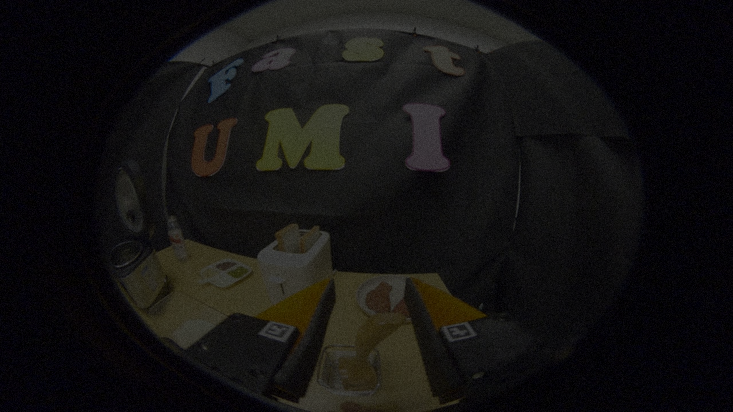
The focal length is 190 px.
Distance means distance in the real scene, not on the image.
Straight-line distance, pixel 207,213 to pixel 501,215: 1300 mm.
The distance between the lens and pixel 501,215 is 617 mm.
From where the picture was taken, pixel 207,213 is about 620 mm away.
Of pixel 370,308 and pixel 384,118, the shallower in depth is pixel 370,308.
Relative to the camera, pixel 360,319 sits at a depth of 347 mm.
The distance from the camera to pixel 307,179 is 621 mm.
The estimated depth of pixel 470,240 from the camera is 641 mm.
